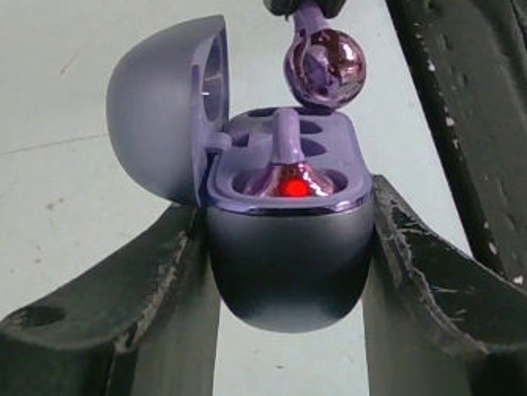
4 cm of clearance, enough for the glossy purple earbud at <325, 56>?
Yes

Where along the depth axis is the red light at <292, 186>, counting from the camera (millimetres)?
From the viewpoint of this photo, the red light at <292, 186> is 105 mm away.

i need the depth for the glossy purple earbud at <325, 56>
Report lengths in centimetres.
Relative to the camera, the glossy purple earbud at <325, 56> sits at a depth of 13.6 cm.

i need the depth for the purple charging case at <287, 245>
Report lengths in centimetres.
The purple charging case at <287, 245> is at a depth of 10.2 cm.

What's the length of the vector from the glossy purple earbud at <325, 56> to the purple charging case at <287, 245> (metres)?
The segment joining the glossy purple earbud at <325, 56> and the purple charging case at <287, 245> has a length of 0.047 m.

